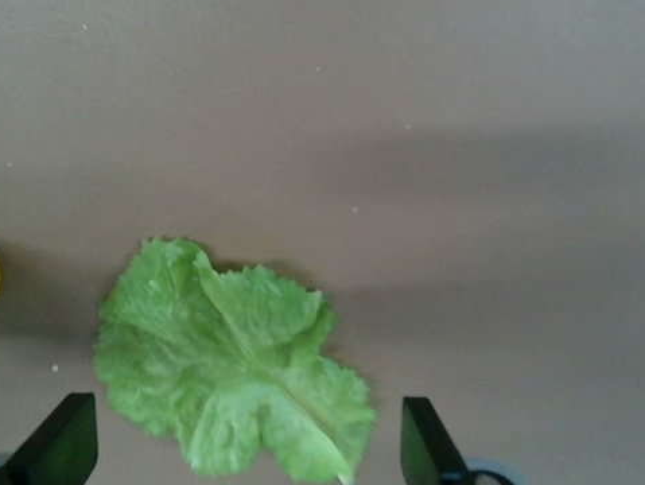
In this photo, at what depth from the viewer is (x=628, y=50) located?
23.7 centimetres

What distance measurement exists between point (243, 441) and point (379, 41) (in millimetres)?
202

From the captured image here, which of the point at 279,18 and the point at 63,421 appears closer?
the point at 63,421

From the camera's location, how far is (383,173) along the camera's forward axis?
0.247 m

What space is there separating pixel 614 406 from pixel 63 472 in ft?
0.925

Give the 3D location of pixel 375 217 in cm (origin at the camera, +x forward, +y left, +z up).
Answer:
(25.4, -2.5, 1.2)

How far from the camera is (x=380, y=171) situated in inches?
9.73

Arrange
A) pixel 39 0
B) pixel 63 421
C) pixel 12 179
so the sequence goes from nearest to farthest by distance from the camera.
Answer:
pixel 63 421 → pixel 39 0 → pixel 12 179

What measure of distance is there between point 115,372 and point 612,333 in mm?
259

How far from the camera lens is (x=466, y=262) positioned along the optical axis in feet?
0.868

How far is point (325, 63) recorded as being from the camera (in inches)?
9.05

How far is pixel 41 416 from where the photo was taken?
27.9 cm

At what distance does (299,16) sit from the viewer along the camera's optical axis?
22.3 centimetres

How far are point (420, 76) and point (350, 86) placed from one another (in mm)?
32

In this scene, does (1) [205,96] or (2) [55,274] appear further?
(2) [55,274]

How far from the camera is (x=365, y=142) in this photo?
242mm

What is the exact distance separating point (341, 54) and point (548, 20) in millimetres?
92

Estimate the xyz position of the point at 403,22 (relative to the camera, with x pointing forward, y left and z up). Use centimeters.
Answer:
(22.6, -3.5, 9.7)

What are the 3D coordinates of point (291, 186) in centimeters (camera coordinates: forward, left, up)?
(24.7, 1.5, 2.7)

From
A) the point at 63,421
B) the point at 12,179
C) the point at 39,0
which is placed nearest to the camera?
the point at 63,421

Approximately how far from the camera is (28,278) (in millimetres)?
253

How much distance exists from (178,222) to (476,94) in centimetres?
15.1
